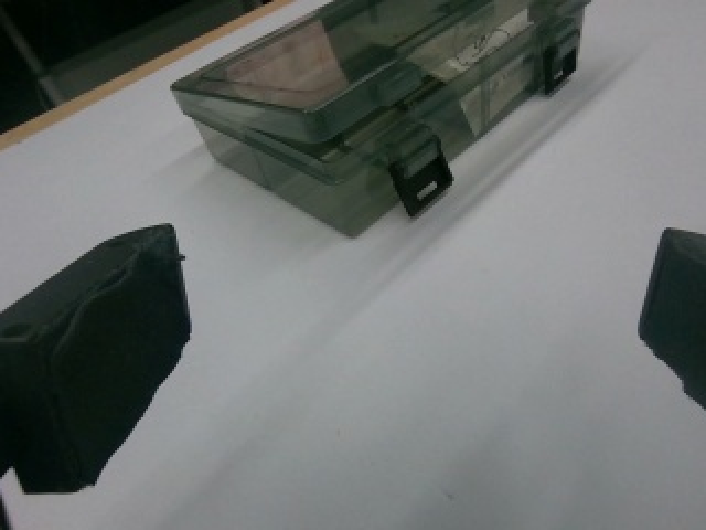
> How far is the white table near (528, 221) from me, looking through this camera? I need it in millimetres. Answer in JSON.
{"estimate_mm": 195}
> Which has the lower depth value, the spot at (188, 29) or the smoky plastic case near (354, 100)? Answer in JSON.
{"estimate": "smoky plastic case near (354, 100)"}
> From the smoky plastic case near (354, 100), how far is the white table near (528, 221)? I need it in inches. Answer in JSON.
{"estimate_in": 3.4}
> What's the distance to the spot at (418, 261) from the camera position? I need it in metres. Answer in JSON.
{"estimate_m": 0.194}
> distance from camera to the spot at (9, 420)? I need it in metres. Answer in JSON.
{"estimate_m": 0.064}
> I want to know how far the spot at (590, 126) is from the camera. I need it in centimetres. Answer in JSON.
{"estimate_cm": 23.2}
